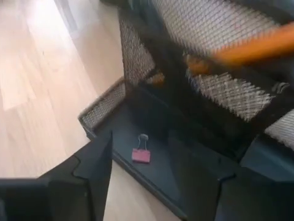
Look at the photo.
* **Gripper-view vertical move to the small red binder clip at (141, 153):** down
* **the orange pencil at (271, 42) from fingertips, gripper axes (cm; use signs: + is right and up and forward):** +5.9, +5.3, +0.2
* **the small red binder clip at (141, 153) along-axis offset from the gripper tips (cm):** 4.8
